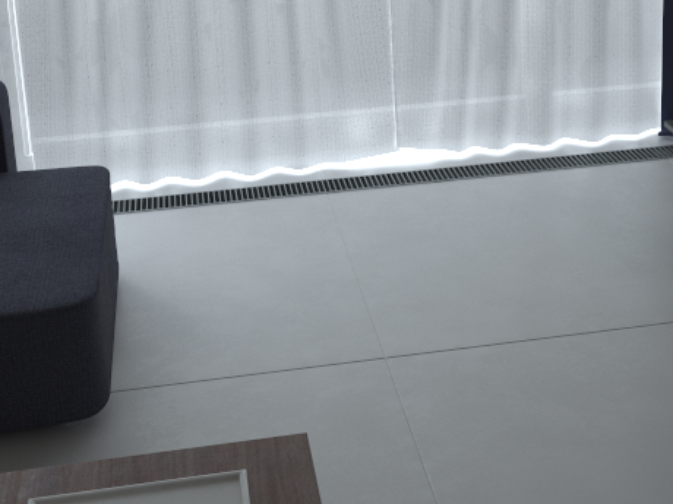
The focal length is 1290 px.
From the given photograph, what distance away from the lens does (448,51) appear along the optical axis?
4041 millimetres

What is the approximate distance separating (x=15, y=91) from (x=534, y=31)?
163 cm

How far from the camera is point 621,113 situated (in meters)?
4.19

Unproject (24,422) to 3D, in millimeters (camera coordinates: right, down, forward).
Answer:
(-618, 331, 2702)

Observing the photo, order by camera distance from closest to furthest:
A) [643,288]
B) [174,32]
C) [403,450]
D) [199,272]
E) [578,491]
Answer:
[578,491], [403,450], [643,288], [199,272], [174,32]

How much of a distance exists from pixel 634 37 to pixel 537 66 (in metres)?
0.33

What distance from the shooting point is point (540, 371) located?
9.39 feet

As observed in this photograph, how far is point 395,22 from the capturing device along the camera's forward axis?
3.96 metres

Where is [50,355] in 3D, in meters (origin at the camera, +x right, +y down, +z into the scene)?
(-0.56, 0.20, 2.66)

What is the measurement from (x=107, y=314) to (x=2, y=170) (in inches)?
26.5

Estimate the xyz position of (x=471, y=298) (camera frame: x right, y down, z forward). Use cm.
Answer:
(33, 11, 321)

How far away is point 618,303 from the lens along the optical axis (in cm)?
314

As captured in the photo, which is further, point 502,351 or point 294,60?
point 294,60

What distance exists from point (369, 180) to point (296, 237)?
1.60 feet

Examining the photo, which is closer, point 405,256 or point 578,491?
point 578,491

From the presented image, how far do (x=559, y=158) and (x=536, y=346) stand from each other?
1.25 meters

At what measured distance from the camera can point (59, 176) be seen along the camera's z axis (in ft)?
10.8

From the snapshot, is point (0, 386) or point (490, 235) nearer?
point (0, 386)

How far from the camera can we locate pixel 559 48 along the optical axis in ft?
13.4

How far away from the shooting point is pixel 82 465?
6.57 feet

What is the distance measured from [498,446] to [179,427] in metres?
0.65

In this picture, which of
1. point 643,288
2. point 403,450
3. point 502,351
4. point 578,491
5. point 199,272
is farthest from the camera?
point 199,272

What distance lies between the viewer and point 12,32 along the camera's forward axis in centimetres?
395
